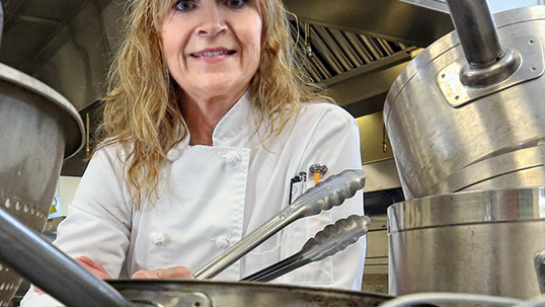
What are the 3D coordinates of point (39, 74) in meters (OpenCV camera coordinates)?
(-1.27, -0.43, 3.25)

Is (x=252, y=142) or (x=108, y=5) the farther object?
(x=108, y=5)

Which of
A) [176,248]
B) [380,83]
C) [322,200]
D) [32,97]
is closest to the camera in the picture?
[32,97]

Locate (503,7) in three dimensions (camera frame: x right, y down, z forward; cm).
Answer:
(79, -50, 224)

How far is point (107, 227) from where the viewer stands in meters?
0.88

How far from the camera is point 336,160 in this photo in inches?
35.7

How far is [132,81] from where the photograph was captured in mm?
1002

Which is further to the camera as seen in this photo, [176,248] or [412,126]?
[176,248]

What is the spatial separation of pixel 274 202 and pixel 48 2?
2.10m

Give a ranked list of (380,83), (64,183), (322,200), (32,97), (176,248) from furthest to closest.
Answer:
1. (64,183)
2. (380,83)
3. (176,248)
4. (322,200)
5. (32,97)

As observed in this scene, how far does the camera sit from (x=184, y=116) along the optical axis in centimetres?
100

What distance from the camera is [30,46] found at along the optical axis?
3.09 metres

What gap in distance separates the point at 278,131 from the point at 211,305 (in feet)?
2.28

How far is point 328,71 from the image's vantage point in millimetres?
2494

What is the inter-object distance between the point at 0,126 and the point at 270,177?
2.13ft

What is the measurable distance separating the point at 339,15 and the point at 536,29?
156 cm

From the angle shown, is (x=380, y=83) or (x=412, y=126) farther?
(x=380, y=83)

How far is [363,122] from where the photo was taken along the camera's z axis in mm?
2648

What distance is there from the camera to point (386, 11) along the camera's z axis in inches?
78.3

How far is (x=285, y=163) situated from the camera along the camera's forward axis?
944 mm

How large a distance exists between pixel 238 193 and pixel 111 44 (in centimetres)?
181

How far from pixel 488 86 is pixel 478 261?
0.45 ft

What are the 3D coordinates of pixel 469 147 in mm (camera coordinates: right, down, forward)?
(137, -4, 452)
